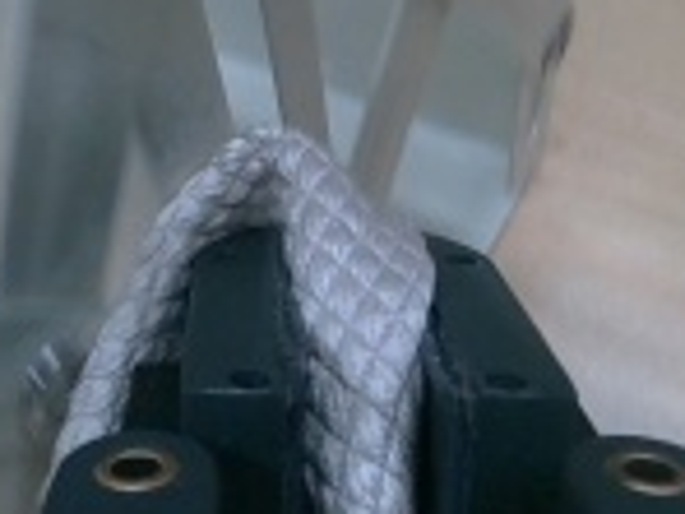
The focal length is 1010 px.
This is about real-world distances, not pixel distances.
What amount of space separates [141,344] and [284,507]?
0.03 metres

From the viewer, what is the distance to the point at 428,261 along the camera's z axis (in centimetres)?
10.0

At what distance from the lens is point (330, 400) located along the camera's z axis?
88mm

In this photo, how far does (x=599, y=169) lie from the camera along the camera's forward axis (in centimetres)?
21.3

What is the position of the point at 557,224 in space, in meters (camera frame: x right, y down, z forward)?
(0.043, -0.006, 0.207)

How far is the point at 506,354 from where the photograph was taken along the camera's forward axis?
8.4cm

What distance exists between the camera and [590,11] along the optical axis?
0.24 metres

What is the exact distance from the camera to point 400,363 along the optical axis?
9.0 centimetres

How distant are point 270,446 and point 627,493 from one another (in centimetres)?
2.6

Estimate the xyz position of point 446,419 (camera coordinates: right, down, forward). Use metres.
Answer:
(0.008, 0.013, 0.082)

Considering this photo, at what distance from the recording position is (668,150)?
21.4 cm

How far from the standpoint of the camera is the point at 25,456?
114mm

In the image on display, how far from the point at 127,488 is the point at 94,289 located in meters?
0.05

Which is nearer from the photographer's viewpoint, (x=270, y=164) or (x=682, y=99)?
(x=270, y=164)

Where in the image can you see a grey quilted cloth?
(317, 303)

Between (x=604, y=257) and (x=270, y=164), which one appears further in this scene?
(x=604, y=257)

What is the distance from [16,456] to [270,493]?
0.162 ft
